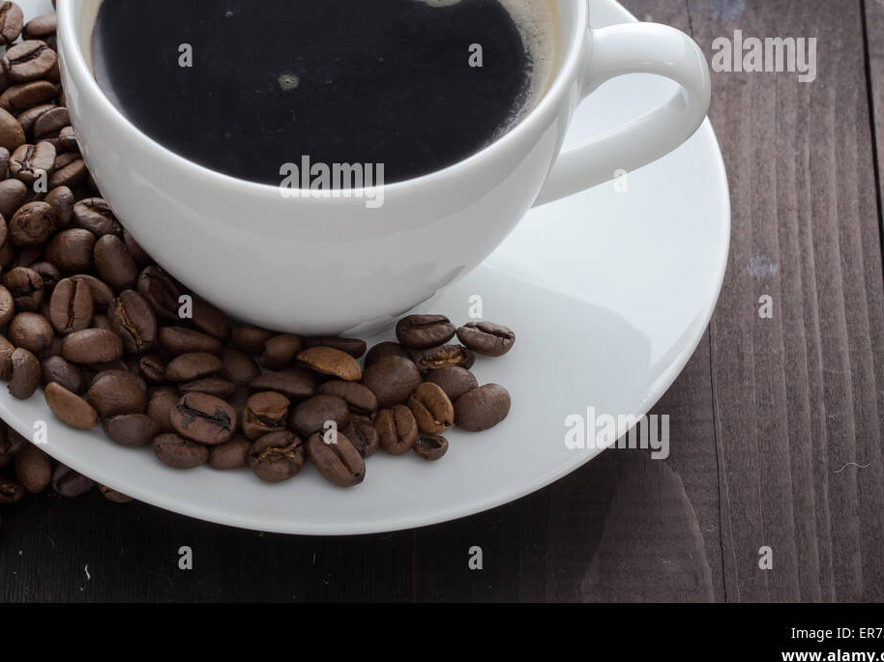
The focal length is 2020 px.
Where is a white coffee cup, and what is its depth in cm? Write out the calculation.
Pixel: (414, 215)
Edge pixels: (67, 95), (700, 120)
Size in the image = sqrt((700 - 67)**2 + (120 - 95)**2) = 633 px
Physical size ~ 11.4 cm
Distance = focal length * physical size / size in the image = 2020 * 11.4 / 633 = 36.4 cm
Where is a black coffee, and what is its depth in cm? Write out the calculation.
Pixel: (307, 47)
Edge pixels: (100, 16), (537, 77)
Size in the image = sqrt((537 - 100)**2 + (77 - 16)**2) = 441 px
Physical size ~ 8.0 cm
Distance = focal length * physical size / size in the image = 2020 * 8.0 / 441 = 36.6 cm
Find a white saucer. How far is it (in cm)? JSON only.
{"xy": [544, 286], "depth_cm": 39.8}
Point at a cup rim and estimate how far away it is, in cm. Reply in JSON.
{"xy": [264, 188], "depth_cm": 33.8}
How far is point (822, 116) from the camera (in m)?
0.462
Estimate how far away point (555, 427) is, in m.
0.378
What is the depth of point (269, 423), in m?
0.374
